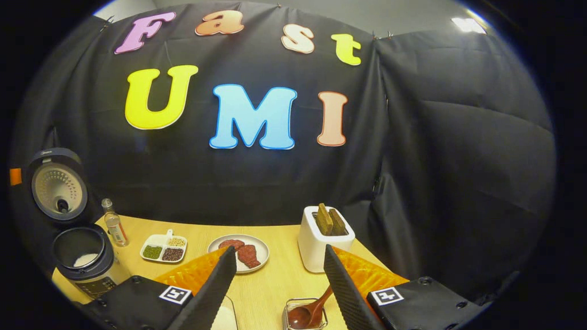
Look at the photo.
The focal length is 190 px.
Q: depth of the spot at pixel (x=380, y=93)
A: 37.5 in
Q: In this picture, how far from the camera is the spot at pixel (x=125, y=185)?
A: 21.4 in
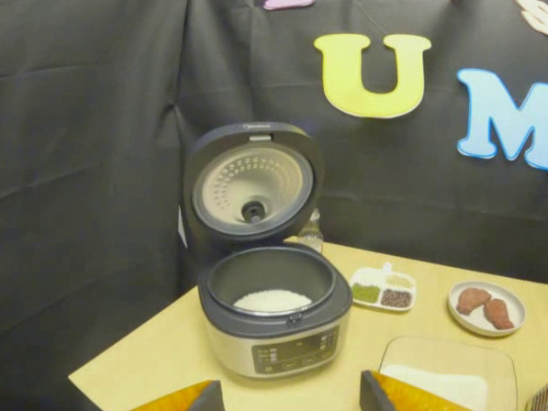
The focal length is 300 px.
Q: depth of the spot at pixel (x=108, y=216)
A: 34.7 in
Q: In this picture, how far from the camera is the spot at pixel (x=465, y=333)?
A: 19.0 in
